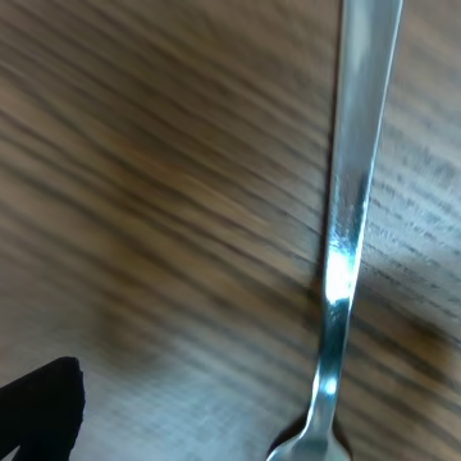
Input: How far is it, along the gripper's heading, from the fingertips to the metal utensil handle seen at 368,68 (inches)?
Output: Estimated 1.4 in.
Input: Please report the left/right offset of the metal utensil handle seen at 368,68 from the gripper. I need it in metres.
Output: From here, 0.020 m right.
